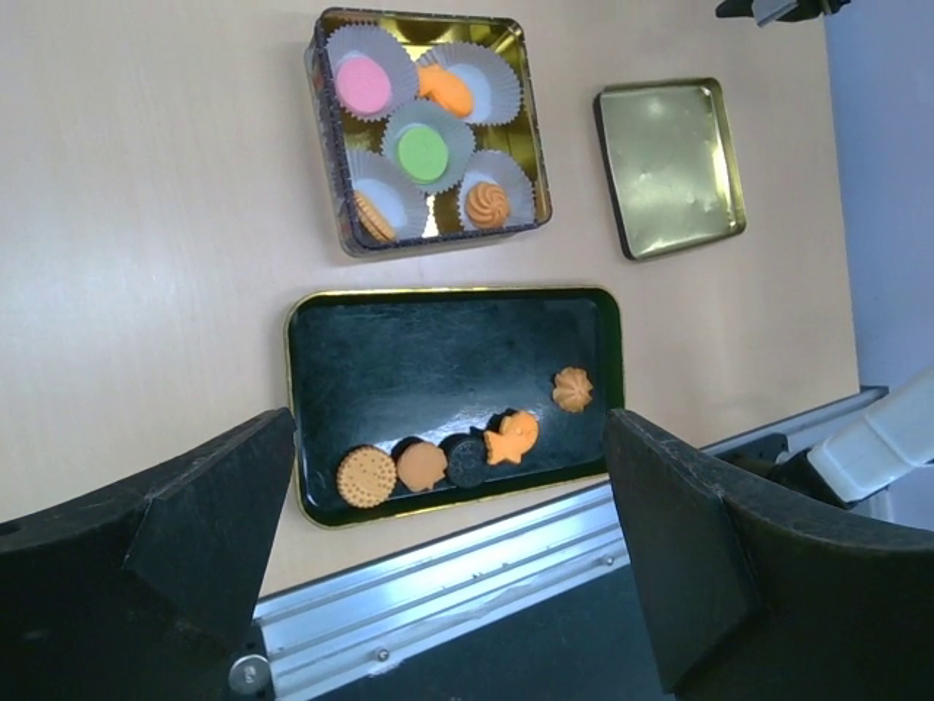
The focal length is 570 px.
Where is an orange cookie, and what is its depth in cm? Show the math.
Position in the image: (423, 460)
Opposite edges: (403, 481), (440, 450)
Span in pixels = √((440 - 403)² + (481 - 450)²) = 48 px
Physical span ≈ 3.9 cm
Distance = focal length × physical span / span in pixels = 570 × 3.9 / 48 = 46.3 cm
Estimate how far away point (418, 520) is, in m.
0.490
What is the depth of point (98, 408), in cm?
38.5
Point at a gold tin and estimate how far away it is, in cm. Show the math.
Position in the image: (669, 159)
Opposite edges: (653, 81), (688, 247)
Span in pixels = √((688 - 653)² + (247 - 81)²) = 170 px
Physical span ≈ 17.5 cm
Distance = focal length × physical span / span in pixels = 570 × 17.5 / 170 = 58.7 cm
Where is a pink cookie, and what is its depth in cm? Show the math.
Position in the image: (365, 88)
Opposite edges: (341, 64), (384, 107)
Span in pixels = √((384 - 341)² + (107 - 64)²) = 61 px
Physical span ≈ 4.5 cm
Distance = focal length × physical span / span in pixels = 570 × 4.5 / 61 = 42.0 cm
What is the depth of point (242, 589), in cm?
11.8
